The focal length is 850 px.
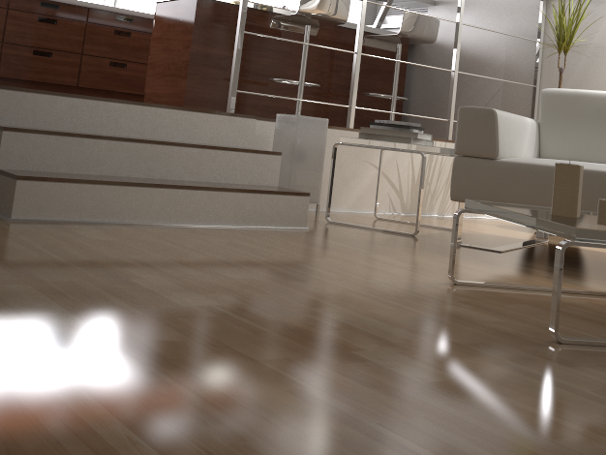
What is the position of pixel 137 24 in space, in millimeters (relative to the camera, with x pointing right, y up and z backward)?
(-1378, 1661, -6930)

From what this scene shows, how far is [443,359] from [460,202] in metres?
2.02

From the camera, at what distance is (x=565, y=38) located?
4636 millimetres

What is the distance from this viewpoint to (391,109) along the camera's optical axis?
589 cm

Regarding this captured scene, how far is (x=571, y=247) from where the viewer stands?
4.06m

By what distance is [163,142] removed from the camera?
11.4 feet

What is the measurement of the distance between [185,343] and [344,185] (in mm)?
3112

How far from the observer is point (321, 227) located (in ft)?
12.4

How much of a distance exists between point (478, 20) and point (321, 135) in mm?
2374

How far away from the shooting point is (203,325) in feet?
5.71

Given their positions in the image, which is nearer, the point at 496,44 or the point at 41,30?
the point at 496,44

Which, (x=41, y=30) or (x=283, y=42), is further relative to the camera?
(x=41, y=30)

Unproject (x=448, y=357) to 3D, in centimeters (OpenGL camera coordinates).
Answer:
(28, -24, -169)

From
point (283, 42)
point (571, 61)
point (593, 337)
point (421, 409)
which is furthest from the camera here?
point (283, 42)

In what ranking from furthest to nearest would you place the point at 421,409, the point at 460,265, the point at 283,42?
the point at 283,42 → the point at 460,265 → the point at 421,409

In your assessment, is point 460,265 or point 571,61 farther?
point 571,61

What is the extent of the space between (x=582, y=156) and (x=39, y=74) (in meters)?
4.39

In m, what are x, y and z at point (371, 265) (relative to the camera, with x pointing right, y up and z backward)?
(0.22, -0.12, -2.78)

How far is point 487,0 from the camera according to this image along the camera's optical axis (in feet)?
19.2

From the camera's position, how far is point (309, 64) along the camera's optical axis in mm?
5927

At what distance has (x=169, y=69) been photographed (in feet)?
18.5

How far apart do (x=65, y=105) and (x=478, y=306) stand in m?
1.99

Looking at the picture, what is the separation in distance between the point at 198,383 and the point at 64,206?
1.82m
